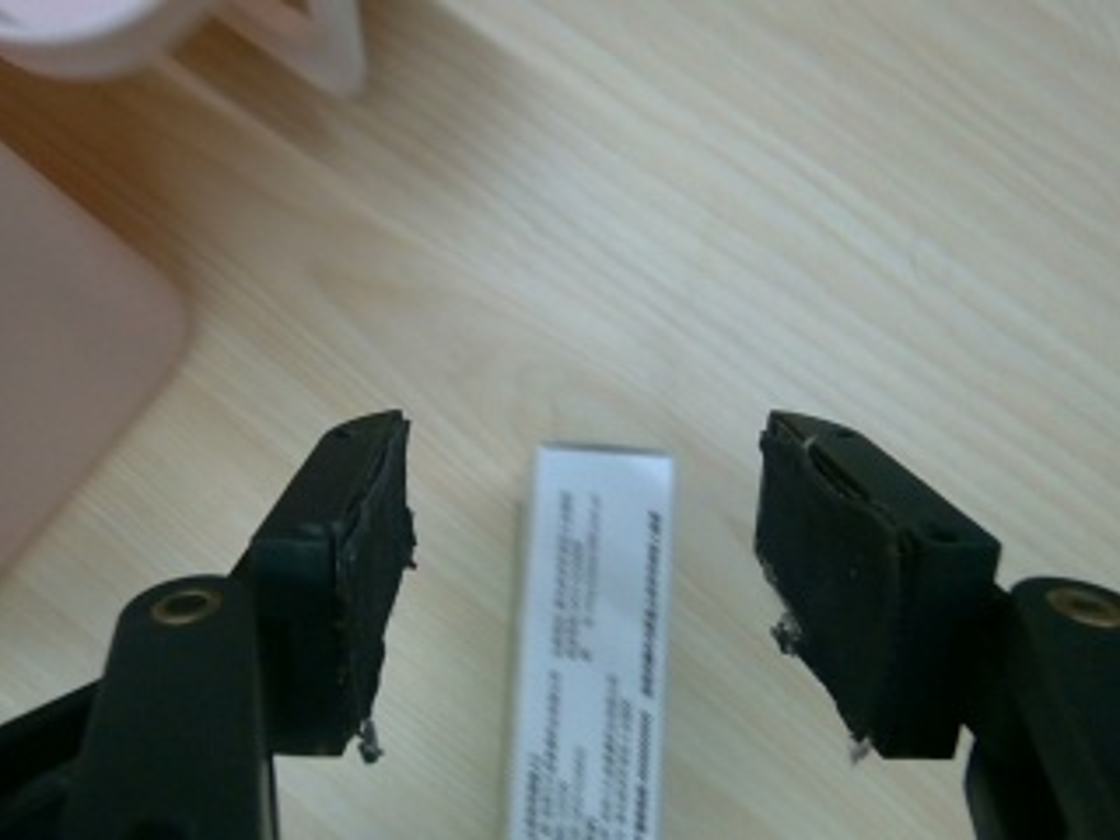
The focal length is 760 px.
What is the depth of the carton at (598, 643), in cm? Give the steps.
True size ≈ 3.0 cm
Edges: (516, 641), (667, 646)
Apparent size = √((667 − 516)² + (646 − 641)²) = 151 px
Distance from the camera = focal length × true size ÷ apparent size = 760 × 3.0 ÷ 151 = 15.1 cm
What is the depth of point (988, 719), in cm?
7.1
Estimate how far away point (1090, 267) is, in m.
0.261
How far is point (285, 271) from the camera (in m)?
0.253
